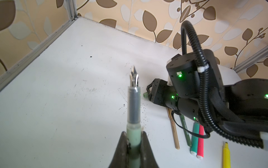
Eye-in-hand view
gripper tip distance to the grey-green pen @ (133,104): 4.2 centimeters
